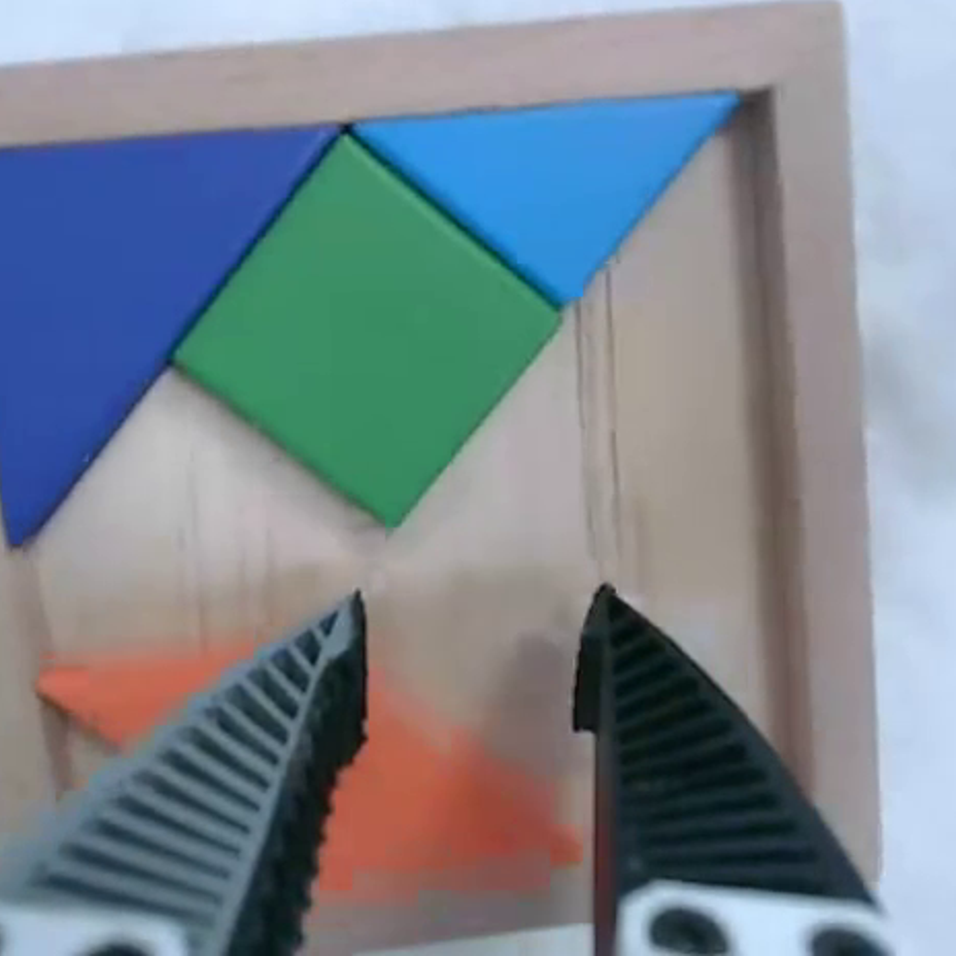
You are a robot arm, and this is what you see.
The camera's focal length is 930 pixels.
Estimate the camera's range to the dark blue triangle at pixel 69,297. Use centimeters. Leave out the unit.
12.3

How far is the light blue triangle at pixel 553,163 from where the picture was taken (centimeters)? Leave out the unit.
12.3

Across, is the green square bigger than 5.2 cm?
no

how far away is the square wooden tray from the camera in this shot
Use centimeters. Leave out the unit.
13.0

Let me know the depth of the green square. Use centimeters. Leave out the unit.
12.5

